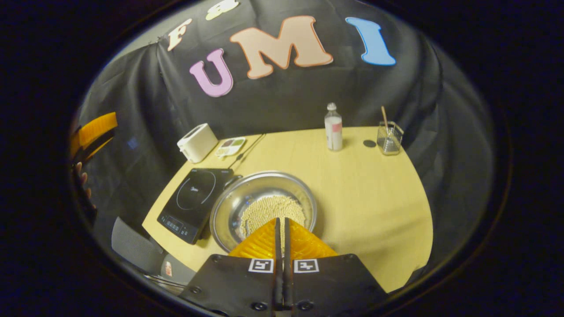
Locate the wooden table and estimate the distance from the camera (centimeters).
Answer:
[370,193], 32.6 centimeters

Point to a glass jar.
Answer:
(389, 138)

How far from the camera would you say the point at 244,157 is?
0.625 meters

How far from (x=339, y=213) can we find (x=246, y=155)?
19.09 inches

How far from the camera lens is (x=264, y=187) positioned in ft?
1.273

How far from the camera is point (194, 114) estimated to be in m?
0.664

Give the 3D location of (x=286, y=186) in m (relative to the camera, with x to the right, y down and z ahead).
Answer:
(0.011, 0.072, 0.369)

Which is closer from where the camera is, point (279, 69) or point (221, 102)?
point (279, 69)

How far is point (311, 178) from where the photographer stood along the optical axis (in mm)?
436

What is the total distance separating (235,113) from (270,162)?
36.5cm

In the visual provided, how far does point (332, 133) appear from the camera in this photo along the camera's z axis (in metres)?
0.461

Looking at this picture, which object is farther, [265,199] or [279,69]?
[279,69]

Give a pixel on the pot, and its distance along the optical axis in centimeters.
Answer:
(263, 207), 36.3 centimeters

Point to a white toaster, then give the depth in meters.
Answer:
(197, 142), 0.632 meters

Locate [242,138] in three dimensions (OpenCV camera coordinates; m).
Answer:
(-0.222, -0.148, 0.755)

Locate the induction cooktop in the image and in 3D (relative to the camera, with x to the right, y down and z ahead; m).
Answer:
(192, 200), at (-0.295, 0.144, 0.382)

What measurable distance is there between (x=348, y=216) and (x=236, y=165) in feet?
1.608

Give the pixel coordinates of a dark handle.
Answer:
(232, 180)

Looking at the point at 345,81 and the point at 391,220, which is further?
the point at 345,81

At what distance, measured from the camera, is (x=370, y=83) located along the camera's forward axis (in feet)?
1.387

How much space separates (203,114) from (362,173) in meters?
0.821

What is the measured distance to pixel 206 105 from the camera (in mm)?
628

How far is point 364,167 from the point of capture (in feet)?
1.332
